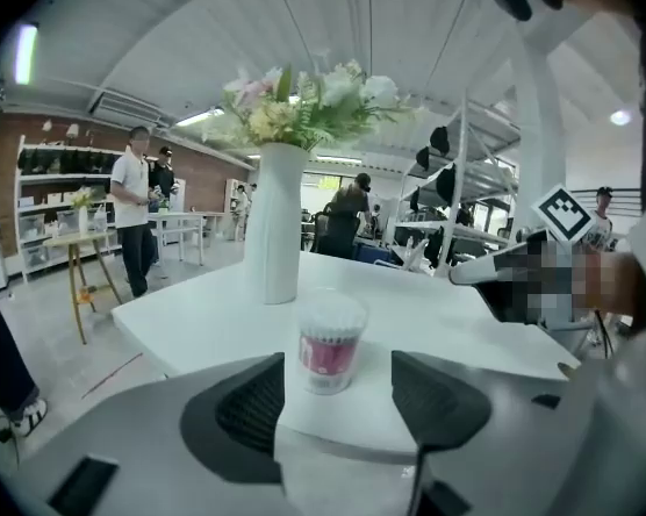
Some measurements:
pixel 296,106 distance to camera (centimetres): 18
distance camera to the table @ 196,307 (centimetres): 22
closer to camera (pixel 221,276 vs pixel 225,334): pixel 225,334
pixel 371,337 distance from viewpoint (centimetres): 21
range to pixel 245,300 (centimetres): 27
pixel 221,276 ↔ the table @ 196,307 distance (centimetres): 13
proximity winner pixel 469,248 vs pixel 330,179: pixel 469,248
